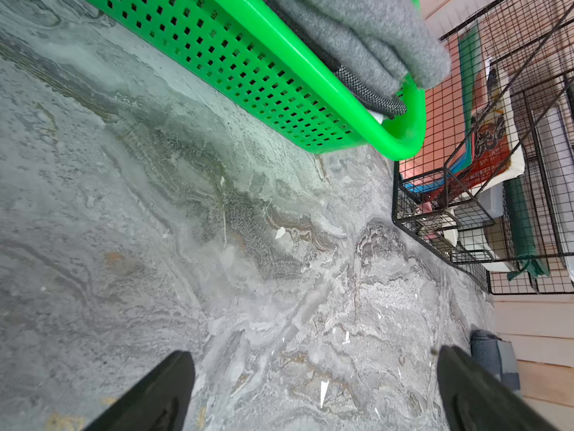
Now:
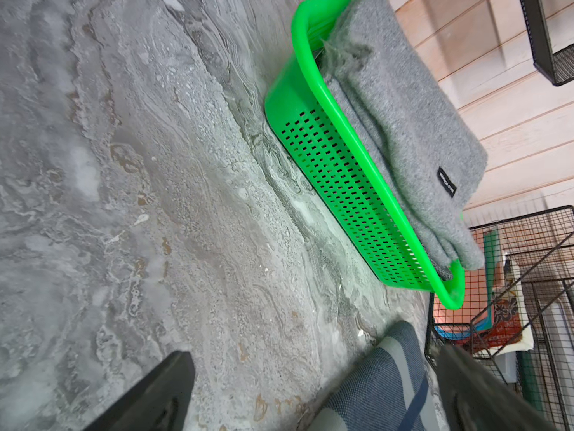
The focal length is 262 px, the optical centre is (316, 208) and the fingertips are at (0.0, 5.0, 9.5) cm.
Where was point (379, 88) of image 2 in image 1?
out of view
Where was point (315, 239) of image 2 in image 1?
[139, 112]
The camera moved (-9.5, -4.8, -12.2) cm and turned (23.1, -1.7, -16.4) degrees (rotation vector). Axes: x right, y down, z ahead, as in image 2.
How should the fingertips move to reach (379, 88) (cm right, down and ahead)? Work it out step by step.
In image 1: out of view, so can't triangulate
Estimated depth ≈ 20.8 cm
Right of the camera ≈ 5.1 cm
Down from the camera ≈ -8.9 cm
Offset = (right, down, depth) − fingertips = (5.1, -8.9, 20.8) − (0.0, 5.0, 9.5) = (5.1, -13.9, 11.3) cm
Between the fingers? no
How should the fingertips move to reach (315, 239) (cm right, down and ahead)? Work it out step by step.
In image 1: (139, 112)
Lens distortion: small
Without the rotation = (139, 112) rotated by (-23.1, 1.7, 16.4) degrees = (182, 181)
Parallax in x = 182 − 315 = -133 px
Pixels from centre = 182 − 316 = -134 px
Depth = (focal length × move right − pixels from centre × move ahead) ÷ parallax = (262 × (-9.5) − (-134) × (-12.2)) ÷ (-133) = (-2489 − 1634.8) ÷ (-133) = -4123.8 ÷ (-133) = 31.0 cm
Right of the camera ≈ 0.0 cm
Down from the camera ≈ 3.5 cm
Offset = (right, down, depth) − fingertips = (0.0, 3.5, 31.0) − (0.0, 5.0, 9.5) = (0.0, -1.5, 21.5) cm
Between the fingers? no
